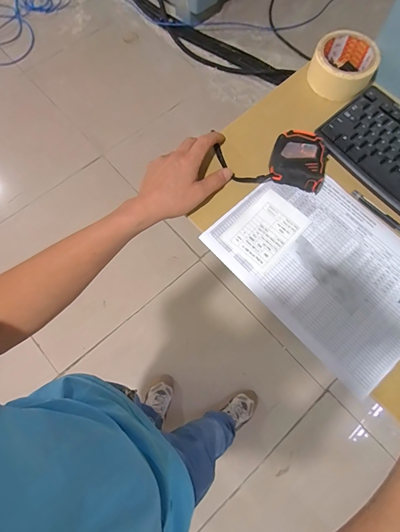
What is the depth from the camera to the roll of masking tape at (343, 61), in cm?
51.5
